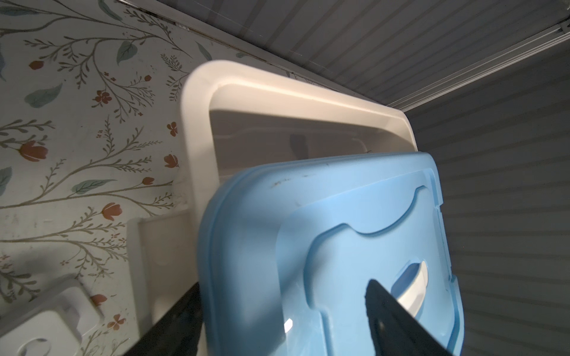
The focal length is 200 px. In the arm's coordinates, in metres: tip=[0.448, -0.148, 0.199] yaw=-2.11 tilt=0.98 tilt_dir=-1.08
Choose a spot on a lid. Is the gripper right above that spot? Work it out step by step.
Lid: pixel (339, 246)
Spot straight below the gripper: (283, 293)
Offset right in the picture ≈ 0.039 m
Offset up in the picture ≈ 0.020 m
Picture right, in the arm's axes = (cos(yaw), sin(yaw)) = (cos(-2.11), sin(-2.11)) = (-0.513, -0.858)
Picture up, in the arm's axes = (-sin(yaw), cos(yaw)) = (0.858, -0.513)
Move = offset right * picture right + offset up * picture up = 0.039 * (-0.513, -0.858) + 0.020 * (0.858, -0.513) = (-0.003, -0.044) m
Goal = tip + move = (0.448, -0.148) + (-0.003, -0.044) = (0.445, -0.192) m
Distance to move = sqrt((-0.003)^2 + (-0.044)^2) = 0.044 m
Lined up (within 0.02 m)? 0.044 >= 0.02, so no
